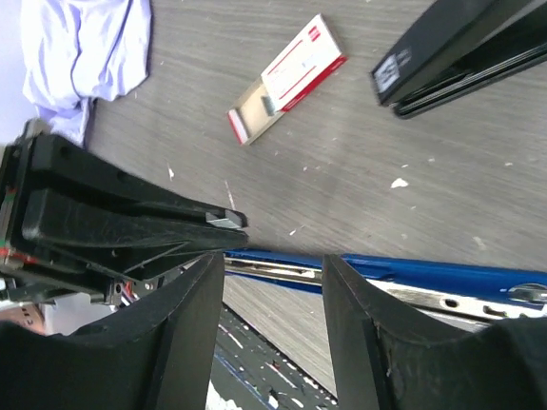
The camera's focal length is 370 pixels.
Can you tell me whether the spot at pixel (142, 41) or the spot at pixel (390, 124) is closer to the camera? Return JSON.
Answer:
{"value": "spot at pixel (390, 124)"}
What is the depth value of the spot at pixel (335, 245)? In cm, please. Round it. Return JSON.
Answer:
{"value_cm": 30}
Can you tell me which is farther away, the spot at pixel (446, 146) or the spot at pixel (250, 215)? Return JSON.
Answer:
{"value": "spot at pixel (250, 215)"}
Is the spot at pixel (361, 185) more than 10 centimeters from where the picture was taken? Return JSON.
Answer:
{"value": true}
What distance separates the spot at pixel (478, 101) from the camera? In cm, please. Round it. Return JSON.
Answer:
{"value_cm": 23}
